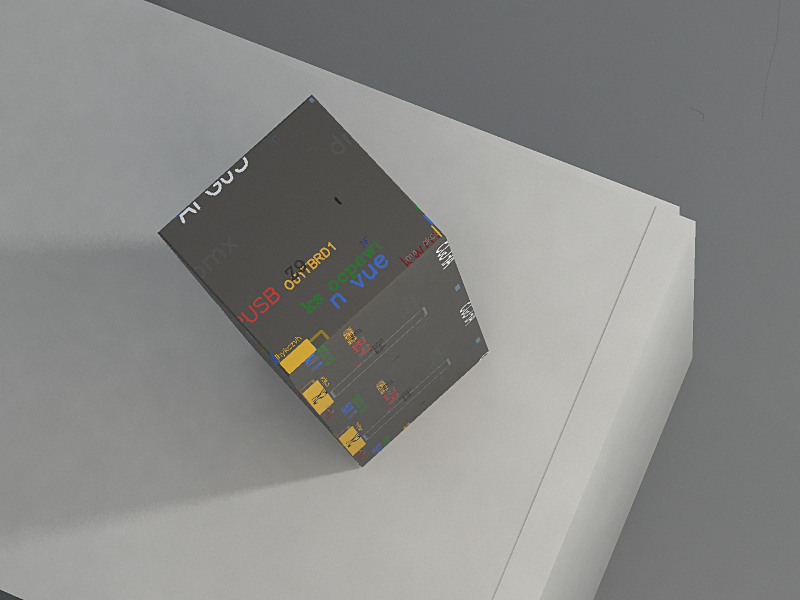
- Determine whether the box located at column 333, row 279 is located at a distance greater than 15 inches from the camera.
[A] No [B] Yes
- B
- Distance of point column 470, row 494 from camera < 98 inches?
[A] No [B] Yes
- B
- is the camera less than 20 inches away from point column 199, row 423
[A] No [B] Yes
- A
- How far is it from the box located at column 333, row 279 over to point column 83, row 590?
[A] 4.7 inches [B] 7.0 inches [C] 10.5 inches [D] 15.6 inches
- C
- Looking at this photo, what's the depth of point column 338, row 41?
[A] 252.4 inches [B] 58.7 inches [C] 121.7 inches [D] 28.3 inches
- B
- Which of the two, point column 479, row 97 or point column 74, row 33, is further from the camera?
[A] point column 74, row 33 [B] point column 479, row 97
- B
